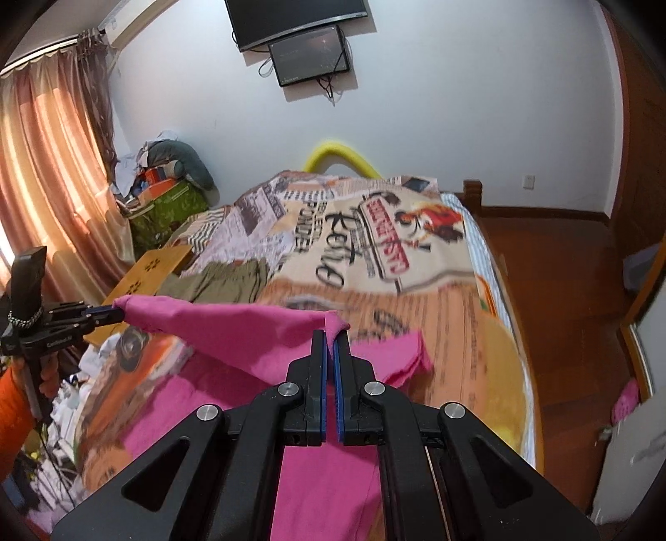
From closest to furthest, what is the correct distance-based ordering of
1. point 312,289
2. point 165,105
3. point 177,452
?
point 177,452 → point 312,289 → point 165,105

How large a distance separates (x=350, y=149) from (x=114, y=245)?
1.736 m

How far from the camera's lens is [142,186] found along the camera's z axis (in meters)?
1.396

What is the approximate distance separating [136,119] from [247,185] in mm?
1228

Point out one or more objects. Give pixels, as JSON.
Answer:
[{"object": "pink pants", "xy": [233, 329]}]

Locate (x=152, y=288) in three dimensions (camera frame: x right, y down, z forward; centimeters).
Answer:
(-58.7, 4.4, 72.4)

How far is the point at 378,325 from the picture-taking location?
0.353 m

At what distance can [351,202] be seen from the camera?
2.146 feet

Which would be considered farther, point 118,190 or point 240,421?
point 118,190

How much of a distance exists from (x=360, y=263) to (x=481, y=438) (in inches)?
16.91

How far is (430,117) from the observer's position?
3.707 feet

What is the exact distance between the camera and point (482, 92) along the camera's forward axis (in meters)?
0.933

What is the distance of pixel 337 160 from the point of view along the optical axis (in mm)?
1418

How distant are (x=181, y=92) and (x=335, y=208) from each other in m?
1.596

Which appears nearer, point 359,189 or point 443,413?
point 443,413

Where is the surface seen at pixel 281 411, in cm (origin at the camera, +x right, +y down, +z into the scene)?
(-1.4, 4.1, 7.0)

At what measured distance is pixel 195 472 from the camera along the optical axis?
4.3 cm

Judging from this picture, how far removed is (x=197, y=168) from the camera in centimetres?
150.2
